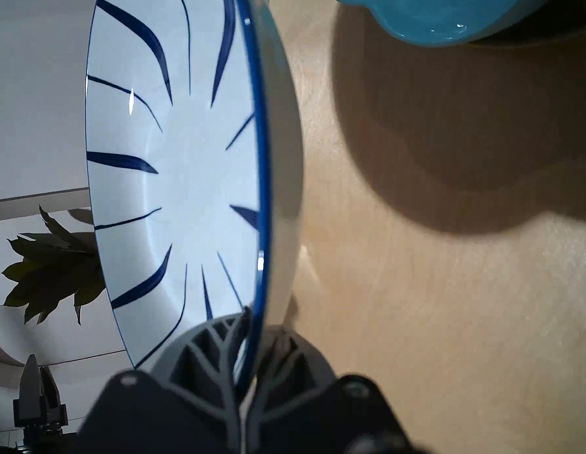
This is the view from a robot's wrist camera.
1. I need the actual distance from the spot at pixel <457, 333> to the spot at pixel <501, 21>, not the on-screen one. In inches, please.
7.0 in
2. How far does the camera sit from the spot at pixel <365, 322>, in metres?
0.297 m
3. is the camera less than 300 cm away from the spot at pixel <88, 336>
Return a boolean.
true
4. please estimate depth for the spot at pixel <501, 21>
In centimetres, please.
10.6 cm
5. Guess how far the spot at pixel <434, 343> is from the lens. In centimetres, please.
22.7 cm
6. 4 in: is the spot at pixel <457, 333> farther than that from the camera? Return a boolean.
true
